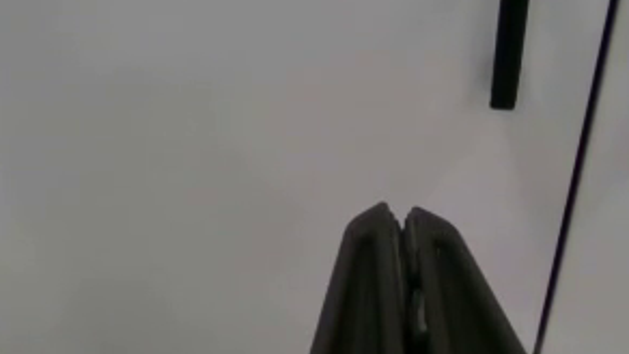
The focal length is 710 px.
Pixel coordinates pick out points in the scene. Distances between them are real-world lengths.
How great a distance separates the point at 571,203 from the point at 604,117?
49mm

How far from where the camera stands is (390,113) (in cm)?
32.1

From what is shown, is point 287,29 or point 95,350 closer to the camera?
point 287,29

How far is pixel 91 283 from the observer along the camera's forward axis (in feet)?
1.458

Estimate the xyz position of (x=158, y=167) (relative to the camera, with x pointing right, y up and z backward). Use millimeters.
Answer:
(-81, 4, -375)

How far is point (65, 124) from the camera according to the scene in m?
0.375

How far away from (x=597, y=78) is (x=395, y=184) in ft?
0.341

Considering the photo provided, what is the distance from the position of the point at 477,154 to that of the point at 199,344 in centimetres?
23.2

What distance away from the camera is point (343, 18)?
302 millimetres

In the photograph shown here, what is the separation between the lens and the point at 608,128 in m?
0.295

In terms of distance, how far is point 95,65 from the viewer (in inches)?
13.76

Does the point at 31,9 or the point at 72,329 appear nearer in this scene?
the point at 31,9

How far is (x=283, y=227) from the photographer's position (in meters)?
0.376

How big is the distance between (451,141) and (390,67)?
0.044 meters

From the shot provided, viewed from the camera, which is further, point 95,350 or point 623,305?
point 95,350

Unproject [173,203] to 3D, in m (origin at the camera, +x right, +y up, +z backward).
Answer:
(-0.076, -0.016, -0.387)

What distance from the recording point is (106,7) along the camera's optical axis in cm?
33.0

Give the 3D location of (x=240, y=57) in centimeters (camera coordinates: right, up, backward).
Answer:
(-3.3, 5.3, -32.5)

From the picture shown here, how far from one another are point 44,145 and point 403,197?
0.196 metres

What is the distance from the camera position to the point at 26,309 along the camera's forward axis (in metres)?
0.477

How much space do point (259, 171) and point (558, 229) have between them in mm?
151
